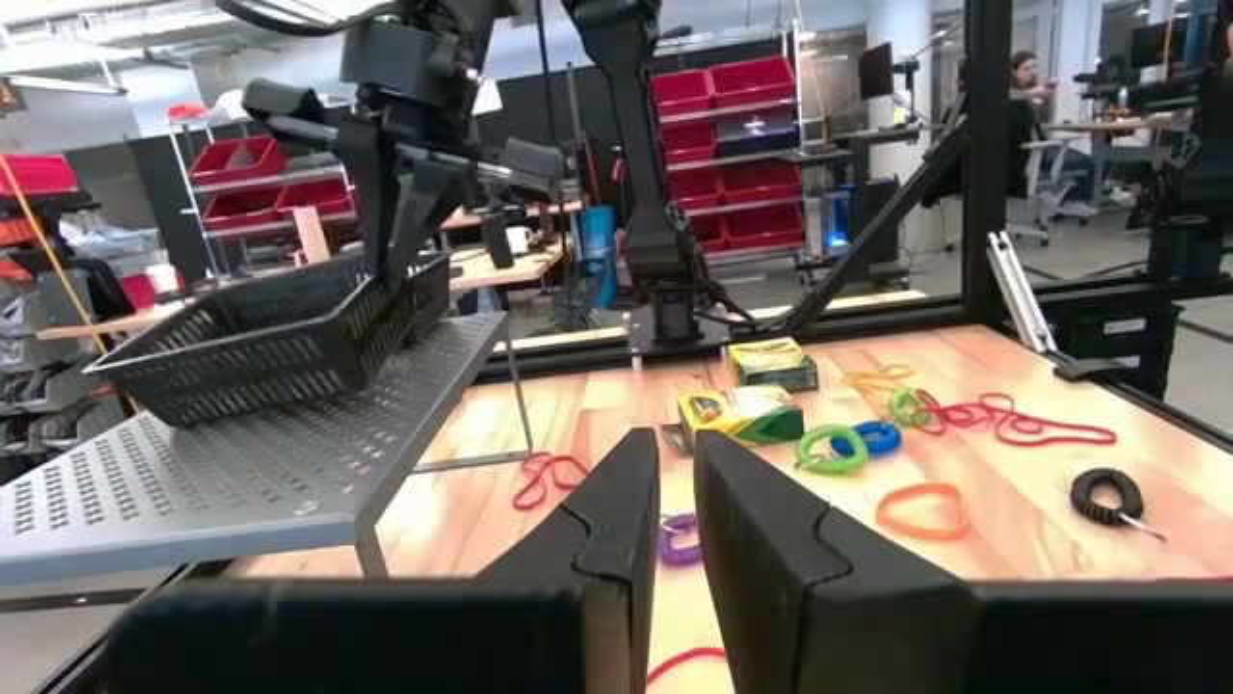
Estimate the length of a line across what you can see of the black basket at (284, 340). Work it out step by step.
True span ≈ 21.5 cm
Opposite edges: (114, 383), (447, 299)
Span in the image = √((447 − 114)² + (383 − 299)²) = 343 px
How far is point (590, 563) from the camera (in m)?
0.062
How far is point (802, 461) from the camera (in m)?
0.489
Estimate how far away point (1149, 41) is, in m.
3.799
